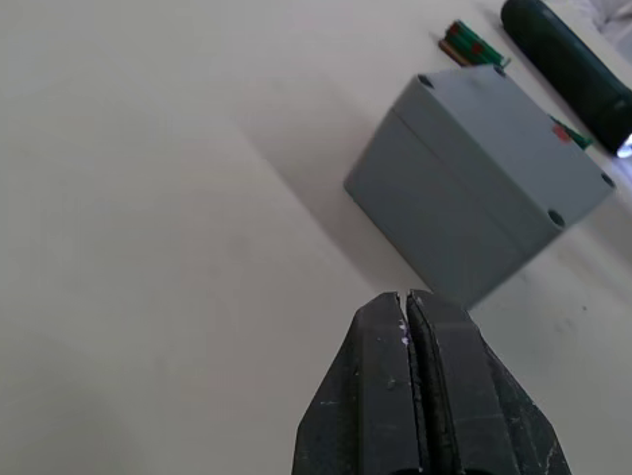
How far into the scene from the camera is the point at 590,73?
16.68 inches

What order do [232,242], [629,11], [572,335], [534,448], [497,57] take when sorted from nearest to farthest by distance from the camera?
[534,448], [232,242], [572,335], [497,57], [629,11]

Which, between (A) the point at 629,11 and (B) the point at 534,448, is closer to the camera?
(B) the point at 534,448

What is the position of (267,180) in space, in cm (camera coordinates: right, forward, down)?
(-1.9, 21.9, -2.3)

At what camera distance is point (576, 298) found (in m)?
0.27

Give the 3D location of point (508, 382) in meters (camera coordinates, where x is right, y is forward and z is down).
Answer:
(0.025, 0.067, 0.019)

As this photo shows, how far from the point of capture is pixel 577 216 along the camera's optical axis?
0.19 meters

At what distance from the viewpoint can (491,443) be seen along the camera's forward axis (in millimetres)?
58

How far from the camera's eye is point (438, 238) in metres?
0.21

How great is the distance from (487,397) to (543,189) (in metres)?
0.14

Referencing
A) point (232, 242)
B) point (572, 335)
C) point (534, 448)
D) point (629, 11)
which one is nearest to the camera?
point (534, 448)

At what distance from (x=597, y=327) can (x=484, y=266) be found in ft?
0.34

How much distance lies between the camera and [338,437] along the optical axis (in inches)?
2.47

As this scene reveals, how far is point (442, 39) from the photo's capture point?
407 millimetres

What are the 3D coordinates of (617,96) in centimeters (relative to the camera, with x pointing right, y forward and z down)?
(24.1, 41.0, -11.3)

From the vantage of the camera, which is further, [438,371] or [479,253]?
[479,253]

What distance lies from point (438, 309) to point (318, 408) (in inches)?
0.98

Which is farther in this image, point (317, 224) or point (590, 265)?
point (590, 265)

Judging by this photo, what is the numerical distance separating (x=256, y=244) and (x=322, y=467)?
13.7cm

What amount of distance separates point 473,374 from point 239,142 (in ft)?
0.58

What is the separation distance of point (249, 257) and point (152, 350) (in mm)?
53

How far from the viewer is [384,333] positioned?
0.246 feet

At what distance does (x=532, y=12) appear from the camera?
451mm
